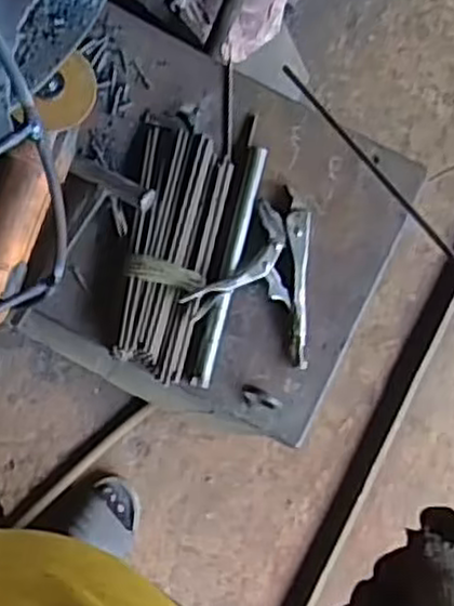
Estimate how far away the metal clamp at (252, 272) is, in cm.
77.3
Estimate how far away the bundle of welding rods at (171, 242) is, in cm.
77.1
